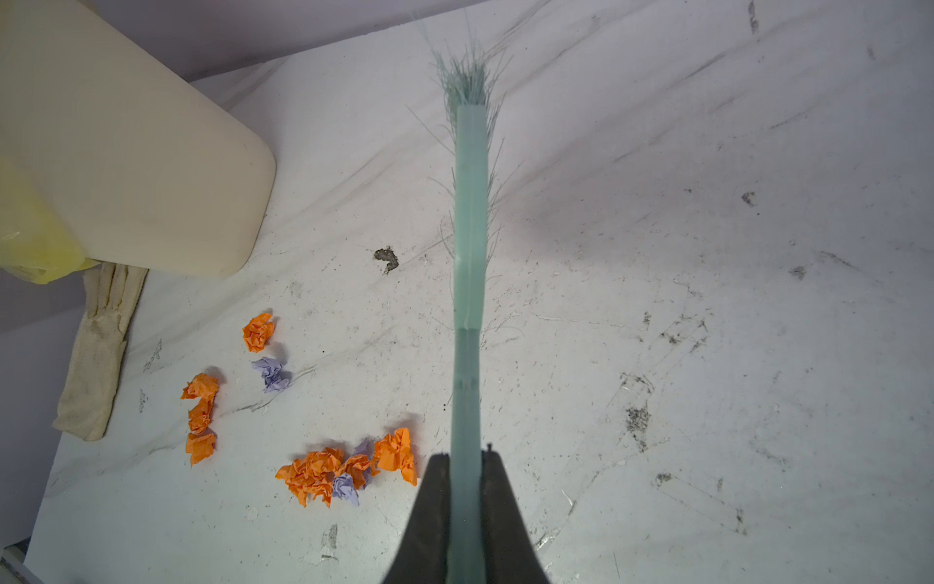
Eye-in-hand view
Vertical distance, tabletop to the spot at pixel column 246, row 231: 18 millimeters
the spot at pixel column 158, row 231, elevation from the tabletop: 99 millimeters
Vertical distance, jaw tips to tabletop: 180 millimeters
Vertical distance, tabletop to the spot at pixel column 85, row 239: 142 millimeters
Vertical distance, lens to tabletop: 276 millimeters
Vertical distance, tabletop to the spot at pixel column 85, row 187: 156 millimeters
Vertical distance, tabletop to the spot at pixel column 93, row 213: 146 millimeters
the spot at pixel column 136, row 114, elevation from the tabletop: 144 millimeters
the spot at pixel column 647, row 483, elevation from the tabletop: 0 millimeters
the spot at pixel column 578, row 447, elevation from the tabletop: 0 millimeters
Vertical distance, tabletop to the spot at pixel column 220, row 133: 75 millimeters
